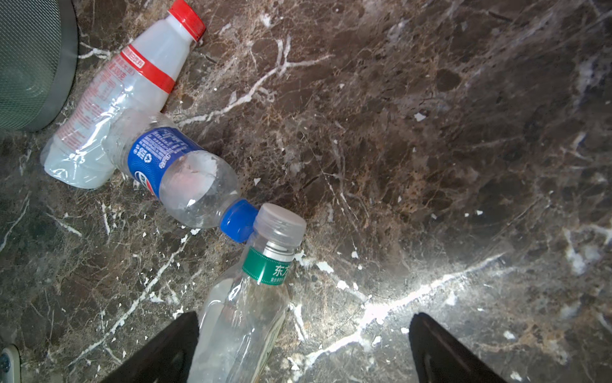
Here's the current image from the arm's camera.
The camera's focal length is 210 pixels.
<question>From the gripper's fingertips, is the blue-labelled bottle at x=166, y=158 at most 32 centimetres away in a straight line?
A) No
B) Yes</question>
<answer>B)</answer>
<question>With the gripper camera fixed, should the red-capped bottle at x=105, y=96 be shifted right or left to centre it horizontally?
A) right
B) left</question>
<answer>A)</answer>
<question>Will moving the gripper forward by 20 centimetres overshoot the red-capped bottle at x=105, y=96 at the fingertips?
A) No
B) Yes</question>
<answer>B)</answer>
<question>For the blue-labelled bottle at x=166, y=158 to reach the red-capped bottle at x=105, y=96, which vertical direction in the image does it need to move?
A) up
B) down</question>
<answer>A)</answer>
